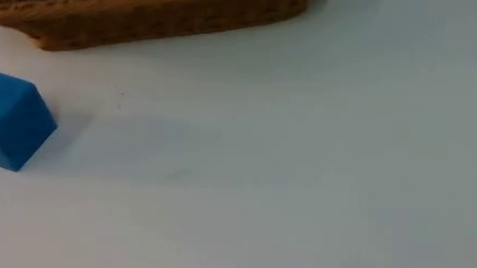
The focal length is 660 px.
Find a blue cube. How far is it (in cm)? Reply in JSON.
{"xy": [23, 124], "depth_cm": 49.3}
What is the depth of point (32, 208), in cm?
47.8
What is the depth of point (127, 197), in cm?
48.1
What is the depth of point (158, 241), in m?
0.455
